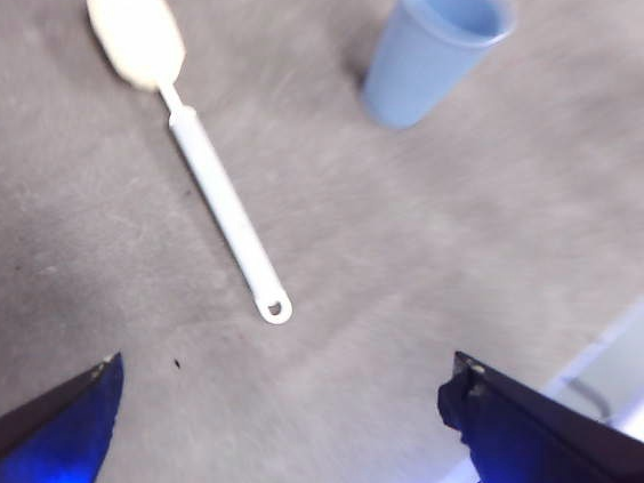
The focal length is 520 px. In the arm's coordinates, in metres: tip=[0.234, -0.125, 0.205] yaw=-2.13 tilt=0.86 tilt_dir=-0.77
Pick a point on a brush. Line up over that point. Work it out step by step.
Brush: pixel (217, 192)
Where the gripper would land: (209, 476)
Offset right in the picture ≈ -0.008 m
Offset up in the picture ≈ 0.179 m
Picture right, in the arm's axes = (cos(yaw), sin(yaw)) = (cos(-2.13), sin(-2.13)) = (-0.531, -0.848)
Picture up, in the arm's axes = (-sin(yaw), cos(yaw)) = (0.848, -0.531)
Move = offset right × picture right + offset up × picture up = -0.008 × (-0.531, -0.848) + 0.179 × (0.848, -0.531) = (0.156, -0.088) m
New position = tip + move = (0.234, -0.125) + (0.156, -0.088) = (0.390, -0.213) m
Distance to move = √(0.156² + (-0.088)²) = 0.179 m
Already lined up (within 0.02 m)? 0.179 ≥ 0.02, so no
